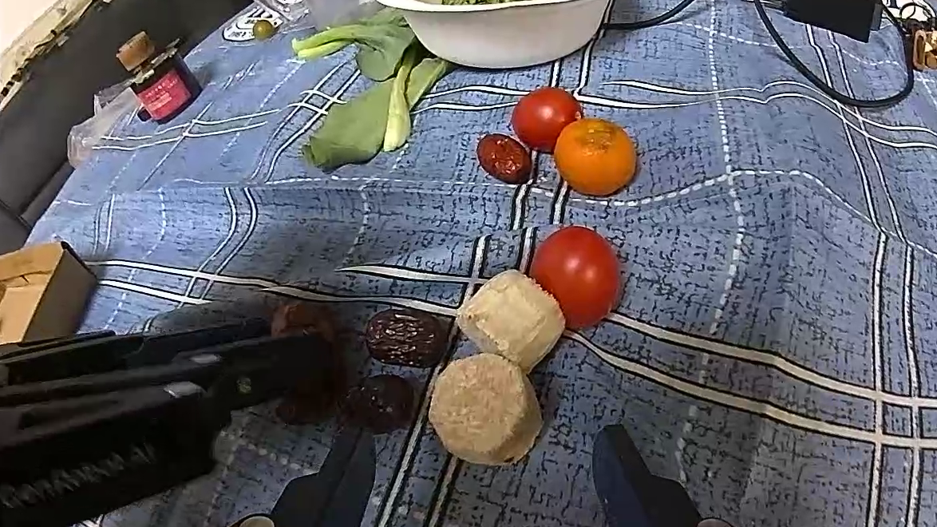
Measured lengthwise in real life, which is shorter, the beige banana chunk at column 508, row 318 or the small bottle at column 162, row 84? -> beige banana chunk
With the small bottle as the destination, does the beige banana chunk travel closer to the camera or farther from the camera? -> farther
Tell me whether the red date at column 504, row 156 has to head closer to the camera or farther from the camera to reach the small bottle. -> farther
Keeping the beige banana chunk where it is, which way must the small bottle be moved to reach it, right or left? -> right
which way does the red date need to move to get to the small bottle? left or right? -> left
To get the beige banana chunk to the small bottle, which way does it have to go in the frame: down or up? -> up
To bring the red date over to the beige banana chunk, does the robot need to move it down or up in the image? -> down
